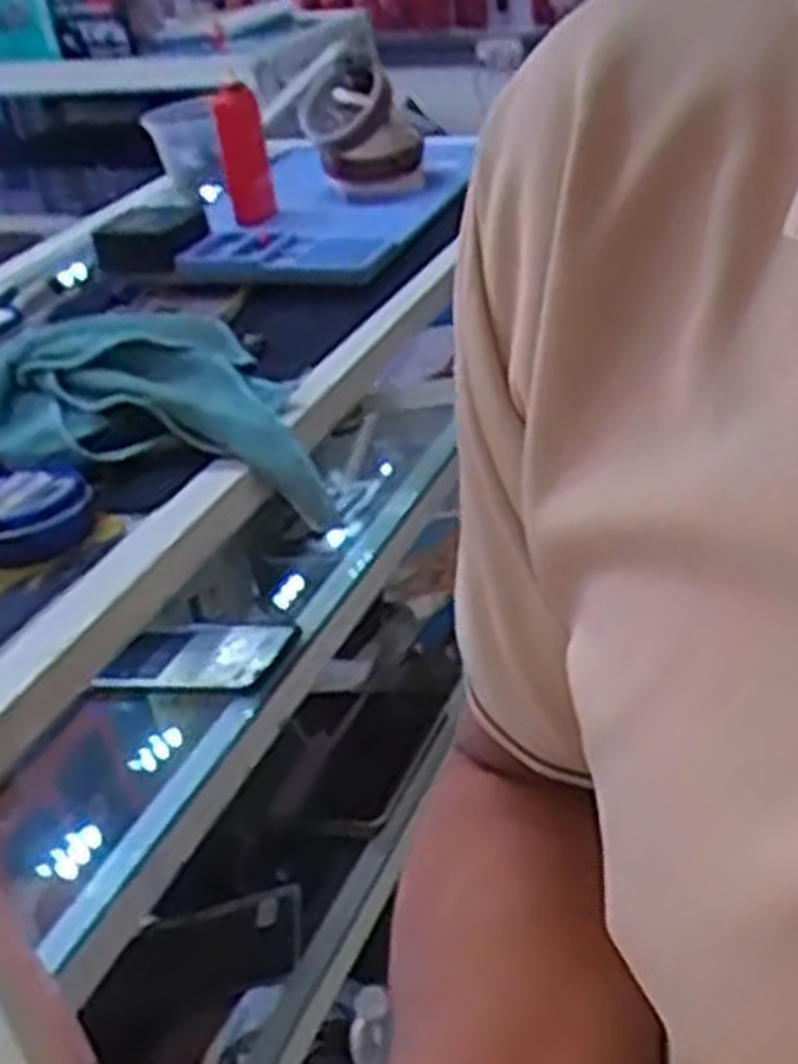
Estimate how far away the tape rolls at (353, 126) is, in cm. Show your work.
Edges: (335, 63), (411, 191)
Actual size ≈ 13.4 cm
Size in pixels = √((411 - 335)² + (191 - 63)²) = 149 px
Focal length ≈ 1200 px
Distance = focal length · actual size / size in pixels = 1200 · 13.4 / 149 = 107.9 cm
